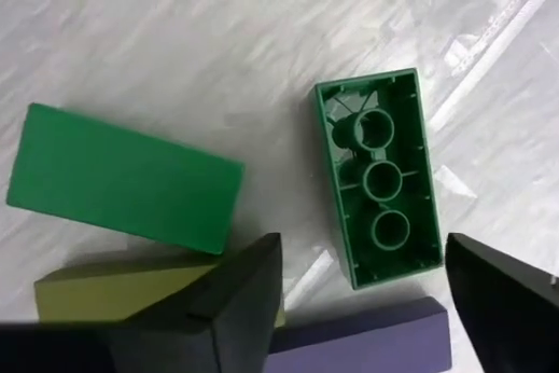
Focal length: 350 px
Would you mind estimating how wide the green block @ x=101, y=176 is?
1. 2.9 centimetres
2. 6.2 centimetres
1

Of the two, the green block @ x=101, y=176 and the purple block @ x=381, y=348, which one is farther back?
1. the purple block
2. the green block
1

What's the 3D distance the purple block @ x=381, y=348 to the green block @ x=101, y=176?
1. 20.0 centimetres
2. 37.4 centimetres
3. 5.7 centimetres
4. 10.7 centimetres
4

